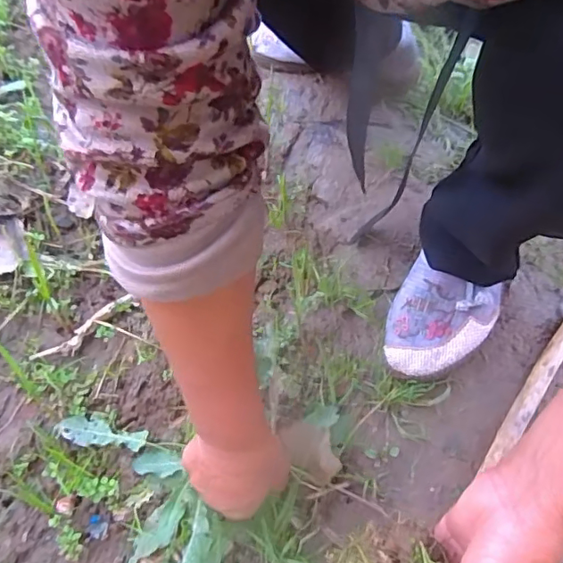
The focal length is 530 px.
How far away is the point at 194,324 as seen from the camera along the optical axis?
0.320 meters

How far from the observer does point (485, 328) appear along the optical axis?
1.610 feet

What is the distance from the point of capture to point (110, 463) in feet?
1.654

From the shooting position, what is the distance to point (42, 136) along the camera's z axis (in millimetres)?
722

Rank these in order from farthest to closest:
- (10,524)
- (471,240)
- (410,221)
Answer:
1. (410,221)
2. (10,524)
3. (471,240)

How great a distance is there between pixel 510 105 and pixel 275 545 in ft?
1.209

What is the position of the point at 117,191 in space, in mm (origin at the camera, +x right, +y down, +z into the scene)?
(-75, -40, 250)

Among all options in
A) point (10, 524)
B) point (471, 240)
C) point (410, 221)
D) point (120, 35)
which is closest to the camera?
point (120, 35)

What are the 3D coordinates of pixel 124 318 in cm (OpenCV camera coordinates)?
(-17.6, 4.4, 59.2)

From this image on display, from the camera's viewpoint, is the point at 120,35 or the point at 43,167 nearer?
the point at 120,35

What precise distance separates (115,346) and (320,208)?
28.6 cm

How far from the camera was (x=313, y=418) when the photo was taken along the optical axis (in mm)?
476

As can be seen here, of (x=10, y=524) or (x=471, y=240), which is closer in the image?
(x=471, y=240)

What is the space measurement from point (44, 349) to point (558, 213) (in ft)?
1.704

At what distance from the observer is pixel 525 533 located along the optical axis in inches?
10.52

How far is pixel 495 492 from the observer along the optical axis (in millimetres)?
290

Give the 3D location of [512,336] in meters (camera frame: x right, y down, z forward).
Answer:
(0.223, 0.055, 0.509)

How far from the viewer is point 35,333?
1.948 ft

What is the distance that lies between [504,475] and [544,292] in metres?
0.306

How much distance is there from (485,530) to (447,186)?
301mm

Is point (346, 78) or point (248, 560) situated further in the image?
point (346, 78)

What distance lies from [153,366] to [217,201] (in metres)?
0.331

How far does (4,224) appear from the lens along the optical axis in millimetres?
646
